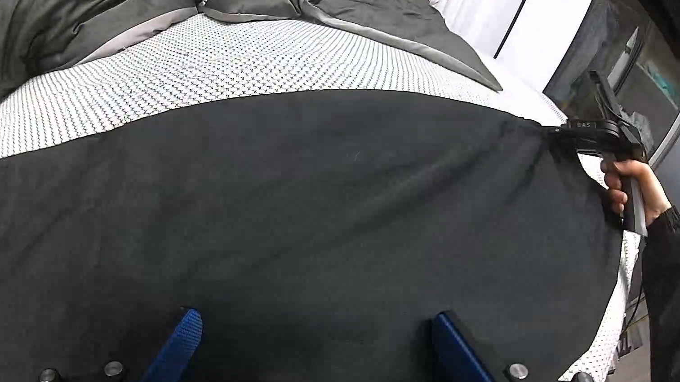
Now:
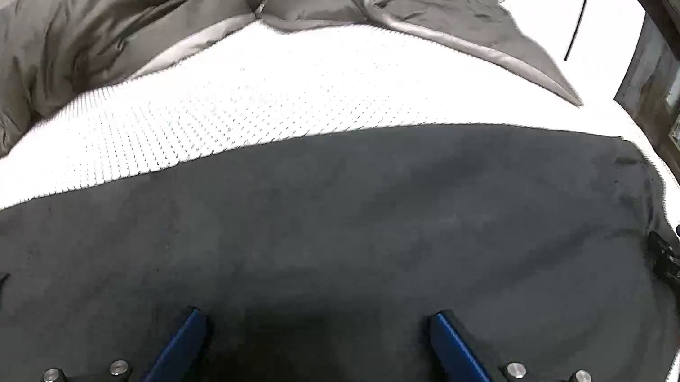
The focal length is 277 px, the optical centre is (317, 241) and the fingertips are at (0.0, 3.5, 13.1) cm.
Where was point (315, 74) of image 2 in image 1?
[251, 53]
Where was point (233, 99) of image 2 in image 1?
[179, 76]
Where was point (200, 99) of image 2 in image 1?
[148, 77]
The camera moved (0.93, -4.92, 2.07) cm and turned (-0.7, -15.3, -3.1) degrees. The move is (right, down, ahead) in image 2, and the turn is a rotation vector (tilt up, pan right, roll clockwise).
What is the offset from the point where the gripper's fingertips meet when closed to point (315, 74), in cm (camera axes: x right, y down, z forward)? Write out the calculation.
Same point in image 1: (251, 53)
Lens distortion: too large to triangulate
Estimated depth ≈ 26.4 cm
Right of the camera ≈ -0.2 cm
Down from the camera ≈ -18.3 cm
From the fingertips = (right, down, depth) - fingertips = (-0.2, -18.3, 26.4) - (0.0, 3.5, 13.1) = (-0.2, -21.8, 13.3) cm
Would closing now pinch that exact spot? no
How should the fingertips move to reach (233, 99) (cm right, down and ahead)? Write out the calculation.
Same point in image 1: (179, 76)
Lens distortion: too large to triangulate
Estimated depth ≈ 23.3 cm
Right of the camera ≈ -8.1 cm
Down from the camera ≈ -13.6 cm
From the fingertips = (right, down, depth) - fingertips = (-8.1, -13.6, 23.3) - (0.0, 3.5, 13.1) = (-8.1, -17.1, 10.2) cm
Would closing now pinch that exact spot? no
